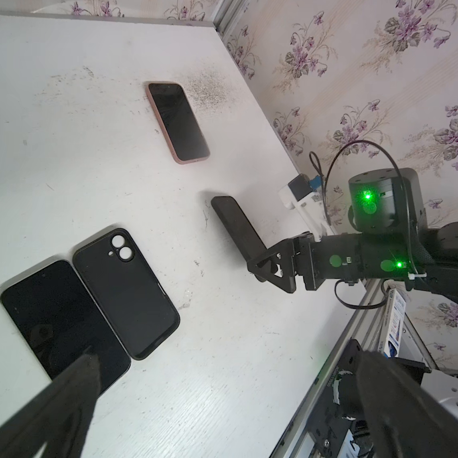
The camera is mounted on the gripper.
The distance separating the black rectangle at pixel (48, 304) from the fingertips is 11.4 in.
The phone at pixel (182, 133) lies to the gripper's left.
